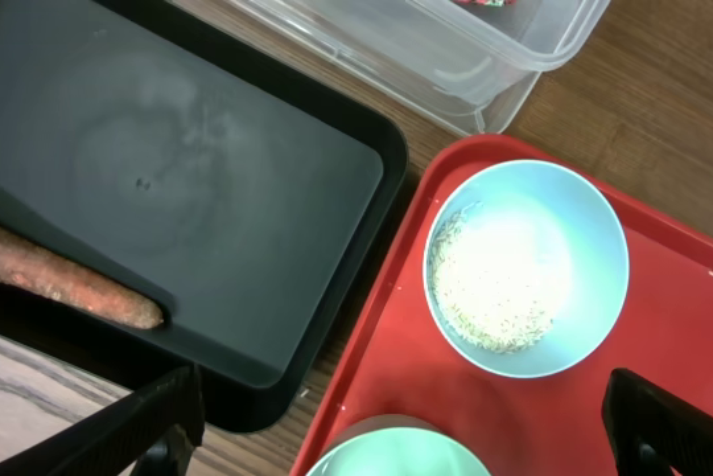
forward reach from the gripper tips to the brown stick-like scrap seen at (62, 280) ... 0.122 m.
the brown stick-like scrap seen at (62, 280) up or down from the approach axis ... Down.
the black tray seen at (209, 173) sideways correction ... 0.117 m left.
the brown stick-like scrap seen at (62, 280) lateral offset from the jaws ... 0.182 m left.
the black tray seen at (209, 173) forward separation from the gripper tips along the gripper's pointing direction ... 0.175 m.
